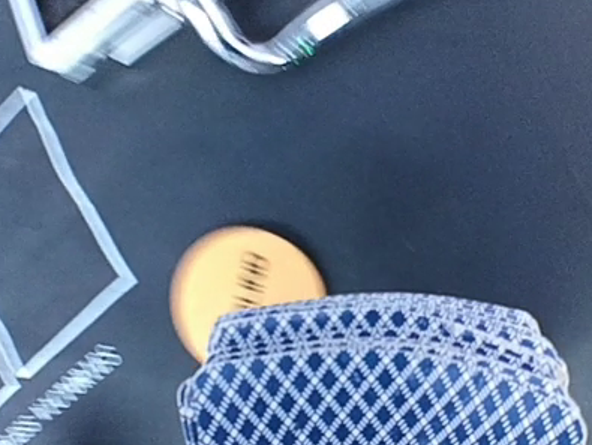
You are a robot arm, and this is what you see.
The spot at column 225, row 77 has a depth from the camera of 7 inches.
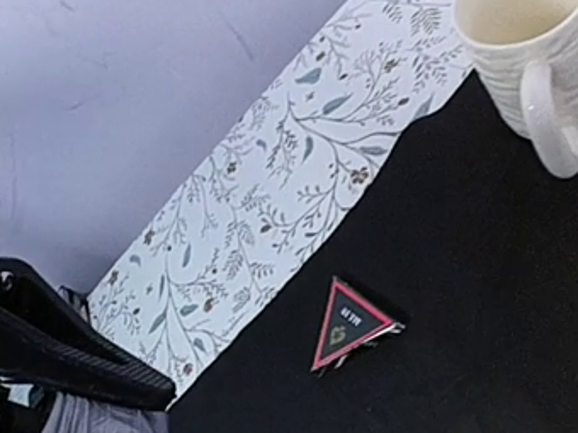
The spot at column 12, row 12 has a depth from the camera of 20 inches.
